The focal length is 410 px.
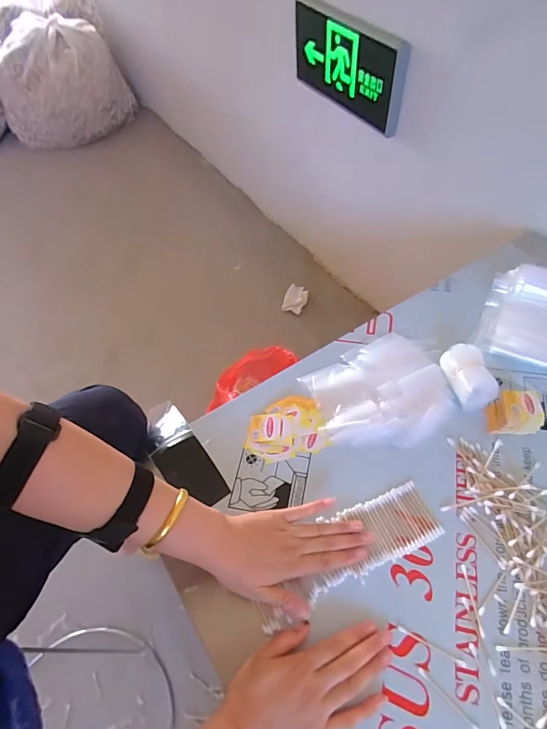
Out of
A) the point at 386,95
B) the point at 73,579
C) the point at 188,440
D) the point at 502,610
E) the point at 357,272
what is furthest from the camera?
the point at 357,272

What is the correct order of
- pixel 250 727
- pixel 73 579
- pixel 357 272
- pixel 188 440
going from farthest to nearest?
pixel 357 272, pixel 73 579, pixel 188 440, pixel 250 727

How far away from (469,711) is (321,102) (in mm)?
1235

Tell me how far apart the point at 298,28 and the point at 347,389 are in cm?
96.0

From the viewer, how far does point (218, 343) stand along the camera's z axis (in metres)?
2.07

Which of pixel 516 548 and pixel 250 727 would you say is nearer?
pixel 250 727

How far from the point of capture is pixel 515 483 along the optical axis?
0.46m

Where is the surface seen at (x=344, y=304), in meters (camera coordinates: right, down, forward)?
(0.247, -0.185, 1.466)

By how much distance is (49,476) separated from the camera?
1.065 ft

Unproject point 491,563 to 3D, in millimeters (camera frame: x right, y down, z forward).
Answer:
(242, 222, 416)

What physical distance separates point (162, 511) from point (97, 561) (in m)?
0.67

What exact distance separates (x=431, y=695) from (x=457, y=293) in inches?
22.68

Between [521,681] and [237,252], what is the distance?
170.9 cm

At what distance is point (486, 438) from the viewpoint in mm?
511

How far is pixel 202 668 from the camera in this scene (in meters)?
0.72

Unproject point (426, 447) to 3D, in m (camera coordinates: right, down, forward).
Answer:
(0.196, 0.110, 0.507)

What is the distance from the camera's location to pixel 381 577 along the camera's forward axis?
1.363ft

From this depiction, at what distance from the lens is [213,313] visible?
2135mm

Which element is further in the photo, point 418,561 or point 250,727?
point 418,561

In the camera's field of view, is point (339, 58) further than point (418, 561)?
Yes

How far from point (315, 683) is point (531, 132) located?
3.991 ft

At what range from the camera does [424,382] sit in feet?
1.81

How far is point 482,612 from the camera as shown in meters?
0.39
